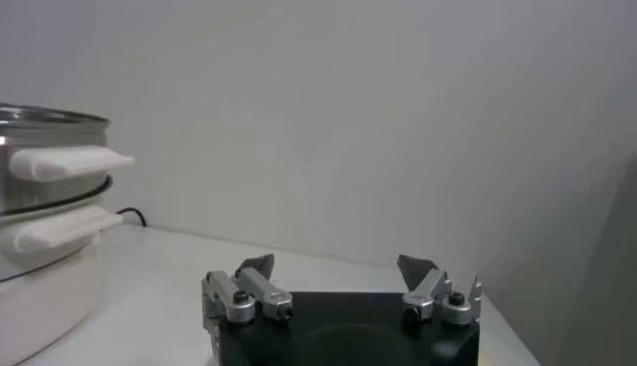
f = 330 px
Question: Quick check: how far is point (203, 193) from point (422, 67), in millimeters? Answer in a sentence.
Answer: The real-world distance between point (203, 193) and point (422, 67) is approximately 460 millimeters.

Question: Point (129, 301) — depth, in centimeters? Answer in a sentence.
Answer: The camera is separated from point (129, 301) by 41.1 centimeters.

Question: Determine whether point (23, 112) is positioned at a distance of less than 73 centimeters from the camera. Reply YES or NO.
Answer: YES.

